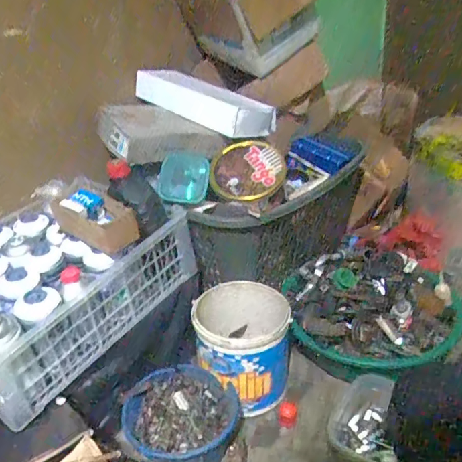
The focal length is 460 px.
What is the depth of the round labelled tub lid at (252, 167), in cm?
89.5
